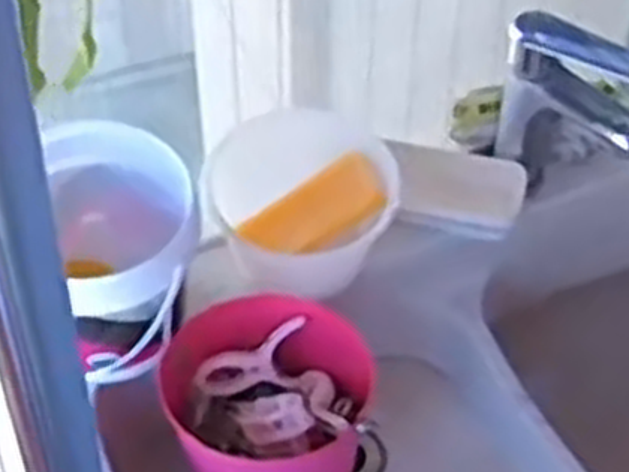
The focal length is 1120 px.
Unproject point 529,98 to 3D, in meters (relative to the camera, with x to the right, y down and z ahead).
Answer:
(0.173, -0.111, 0.899)

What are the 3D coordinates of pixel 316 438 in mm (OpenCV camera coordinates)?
(2, 149, 837)

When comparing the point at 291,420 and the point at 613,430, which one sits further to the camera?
the point at 613,430

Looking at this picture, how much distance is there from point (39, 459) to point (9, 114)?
155 mm

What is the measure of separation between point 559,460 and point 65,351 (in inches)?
18.70

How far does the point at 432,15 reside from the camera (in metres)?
1.06

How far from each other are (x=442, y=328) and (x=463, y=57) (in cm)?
28.7

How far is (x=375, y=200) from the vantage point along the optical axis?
0.88 meters

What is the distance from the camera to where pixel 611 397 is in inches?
44.36

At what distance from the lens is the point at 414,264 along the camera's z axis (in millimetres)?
959

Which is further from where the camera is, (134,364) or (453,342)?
(453,342)

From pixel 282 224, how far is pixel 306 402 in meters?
0.14

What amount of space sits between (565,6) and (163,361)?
587mm

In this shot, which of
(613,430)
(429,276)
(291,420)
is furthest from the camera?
(613,430)

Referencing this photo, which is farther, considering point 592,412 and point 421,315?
point 592,412

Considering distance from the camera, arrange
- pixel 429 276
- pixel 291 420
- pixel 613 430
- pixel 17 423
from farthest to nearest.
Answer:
pixel 613 430 > pixel 429 276 > pixel 291 420 > pixel 17 423

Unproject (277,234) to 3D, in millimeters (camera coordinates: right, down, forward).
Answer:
(-29, -1, 884)

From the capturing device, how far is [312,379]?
89.2 centimetres

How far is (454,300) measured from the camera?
0.96 metres

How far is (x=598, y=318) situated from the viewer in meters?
1.13

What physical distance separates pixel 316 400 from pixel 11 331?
16.07 inches

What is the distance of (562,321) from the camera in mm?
1141

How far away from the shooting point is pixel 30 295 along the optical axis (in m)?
0.51
